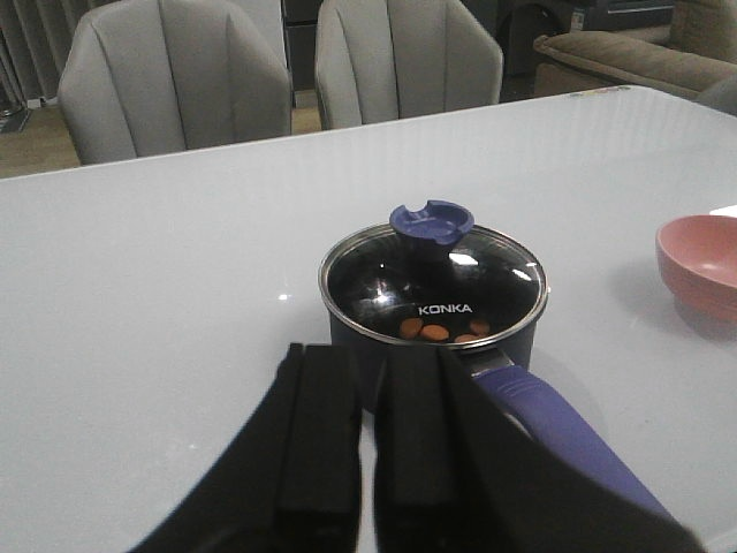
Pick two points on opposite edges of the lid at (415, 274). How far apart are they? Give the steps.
Physical span ~ 16.8 cm
Opposite edges: (320, 274), (544, 274)
Apparent span = 544 - 320 = 224 px
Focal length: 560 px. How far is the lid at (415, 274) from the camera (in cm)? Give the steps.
Distance = focal length * physical span / apparent span = 560 * 16.8 / 224 = 42.0 cm
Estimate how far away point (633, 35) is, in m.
2.003
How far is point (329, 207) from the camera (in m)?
0.721
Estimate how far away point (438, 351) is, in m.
0.116
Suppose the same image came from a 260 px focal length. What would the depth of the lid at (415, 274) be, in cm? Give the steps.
Distance = focal length * physical span / apparent span = 260 * 16.8 / 224 = 19.5 cm
